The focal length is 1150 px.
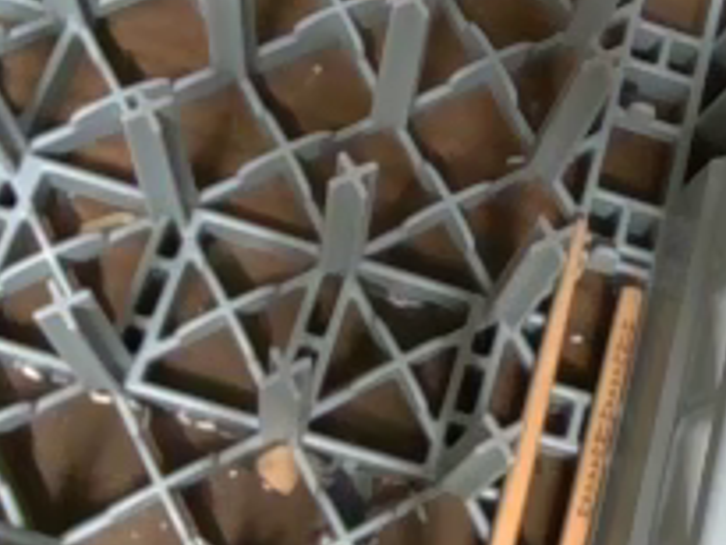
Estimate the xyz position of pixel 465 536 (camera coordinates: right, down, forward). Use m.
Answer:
(0.032, 0.079, 0.351)

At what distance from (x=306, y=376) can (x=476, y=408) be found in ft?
0.171

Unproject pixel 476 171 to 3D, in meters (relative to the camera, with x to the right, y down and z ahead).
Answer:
(0.038, -0.034, 0.381)

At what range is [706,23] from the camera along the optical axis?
1.303 ft

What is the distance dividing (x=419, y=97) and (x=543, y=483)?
0.131m

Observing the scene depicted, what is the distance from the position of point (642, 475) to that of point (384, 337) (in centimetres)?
8.9

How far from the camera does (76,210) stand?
36.9 cm

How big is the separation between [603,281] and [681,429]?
0.077m

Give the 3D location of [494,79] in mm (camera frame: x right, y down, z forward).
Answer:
(45, -65, 385)

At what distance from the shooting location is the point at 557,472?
1.152 ft

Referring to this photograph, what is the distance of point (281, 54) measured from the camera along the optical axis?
38.4 cm

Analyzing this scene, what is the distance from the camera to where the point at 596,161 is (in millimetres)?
375

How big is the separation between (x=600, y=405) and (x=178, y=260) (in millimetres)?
135

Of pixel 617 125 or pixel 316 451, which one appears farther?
pixel 617 125

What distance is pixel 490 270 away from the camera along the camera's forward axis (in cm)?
36.9

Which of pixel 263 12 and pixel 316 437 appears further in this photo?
pixel 263 12

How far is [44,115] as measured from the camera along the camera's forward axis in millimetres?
376

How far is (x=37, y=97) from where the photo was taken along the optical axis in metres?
0.374

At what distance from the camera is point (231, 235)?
0.364m

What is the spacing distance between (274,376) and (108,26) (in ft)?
0.447

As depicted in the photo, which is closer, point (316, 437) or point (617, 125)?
point (316, 437)
